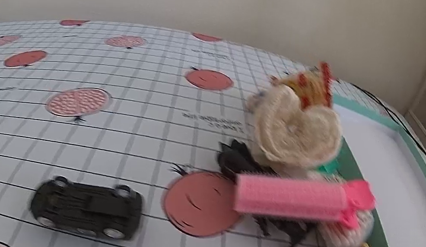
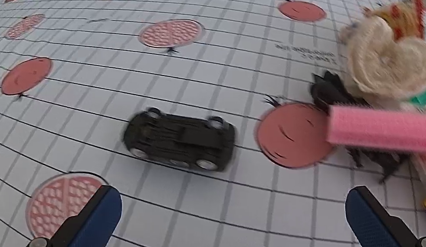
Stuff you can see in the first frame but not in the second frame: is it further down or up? up
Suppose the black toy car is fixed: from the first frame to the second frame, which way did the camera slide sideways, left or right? left
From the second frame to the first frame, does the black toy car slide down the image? yes
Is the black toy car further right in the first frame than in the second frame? no
